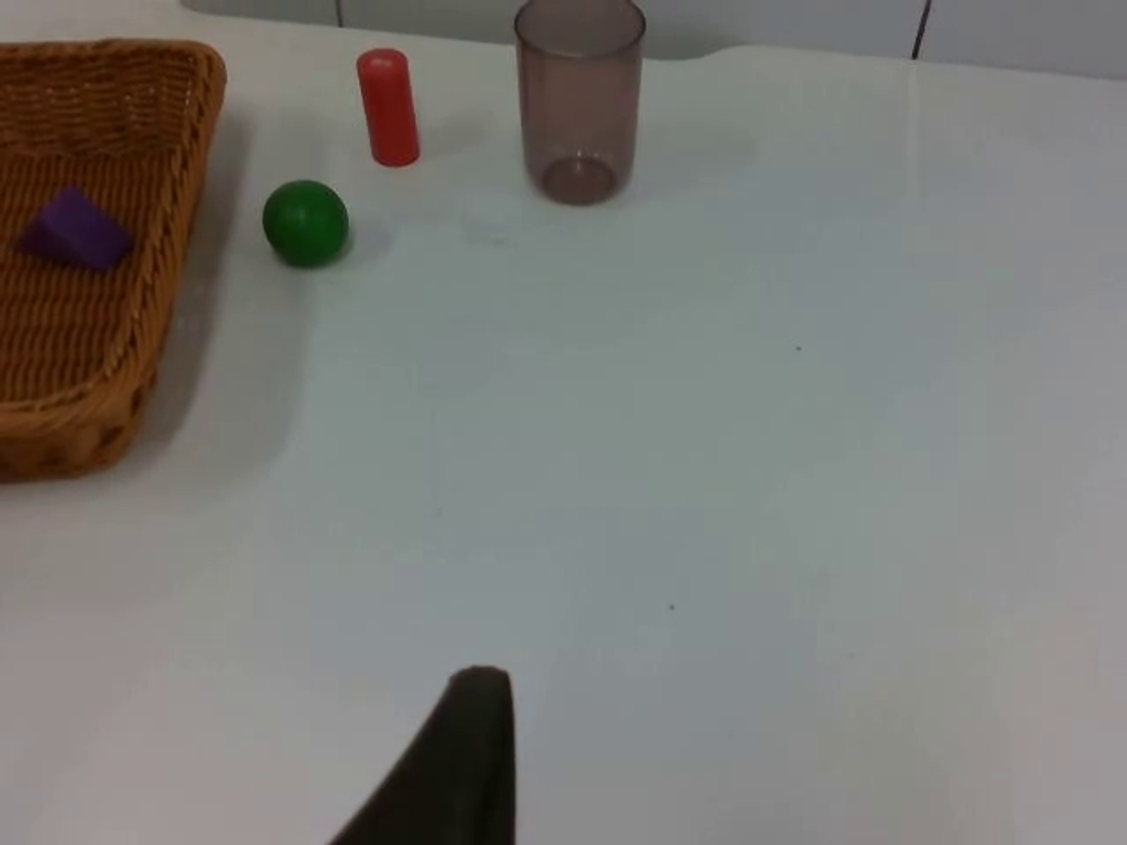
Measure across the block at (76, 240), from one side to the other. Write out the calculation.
Real size ≈ 3.5 cm
Edges: (59, 263), (101, 211)
Size in the image = √((101 - 59)² + (263 - 211)²) = 67 px
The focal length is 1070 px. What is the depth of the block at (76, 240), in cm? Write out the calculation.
Depth = focal length · real size / size in the image = 1070 · 3.5 / 67 = 55.9 cm
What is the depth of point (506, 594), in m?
0.45
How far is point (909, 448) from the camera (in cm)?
50.1
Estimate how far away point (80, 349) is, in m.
0.53
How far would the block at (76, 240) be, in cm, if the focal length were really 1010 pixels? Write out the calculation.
Depth = focal length · real size / size in the image = 1010 · 3.5 / 67 = 52.8 cm
